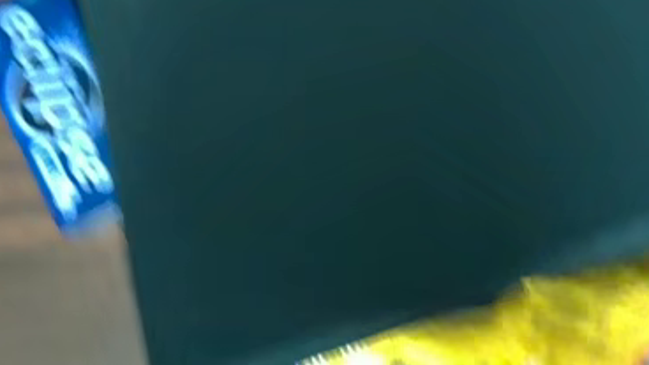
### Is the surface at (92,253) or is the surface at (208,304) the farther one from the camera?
The surface at (92,253).

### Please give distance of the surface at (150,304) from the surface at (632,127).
Approx. 0.110 m.

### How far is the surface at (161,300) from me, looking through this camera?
Approx. 0.123 m.

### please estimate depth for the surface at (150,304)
Approx. 0.123 m.

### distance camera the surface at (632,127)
Approx. 0.124 m.

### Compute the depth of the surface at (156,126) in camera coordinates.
Approx. 0.137 m.

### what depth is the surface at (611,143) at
Approx. 0.123 m.

